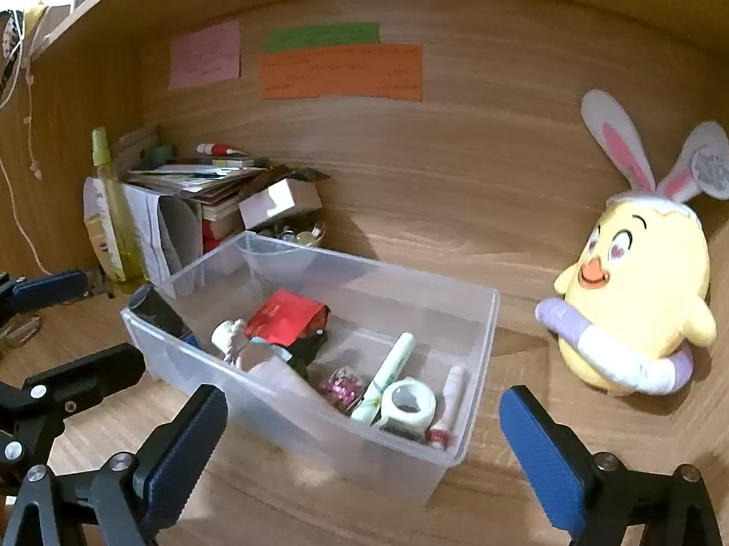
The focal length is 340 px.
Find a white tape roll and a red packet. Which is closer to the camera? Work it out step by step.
White tape roll: at (409, 402), depth ≈ 23.8 cm
Red packet: at (288, 316), depth ≈ 30.4 cm
Depths: 23.8 < 30.4
Answer: white tape roll
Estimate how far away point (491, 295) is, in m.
0.263
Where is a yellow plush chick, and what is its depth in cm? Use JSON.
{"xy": [639, 276], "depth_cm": 19.1}
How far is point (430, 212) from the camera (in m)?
0.377
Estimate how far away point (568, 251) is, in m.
0.333
